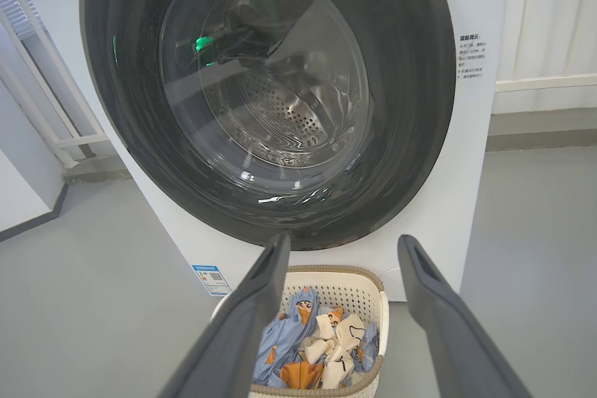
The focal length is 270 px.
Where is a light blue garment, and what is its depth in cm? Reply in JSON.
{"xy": [370, 340], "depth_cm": 45.3}
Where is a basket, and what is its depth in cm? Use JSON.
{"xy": [348, 286], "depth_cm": 52.1}
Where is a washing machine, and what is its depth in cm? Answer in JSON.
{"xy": [292, 111], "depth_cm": 42.8}
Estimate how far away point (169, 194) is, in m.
0.447
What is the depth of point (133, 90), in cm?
36.7
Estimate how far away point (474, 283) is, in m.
0.591
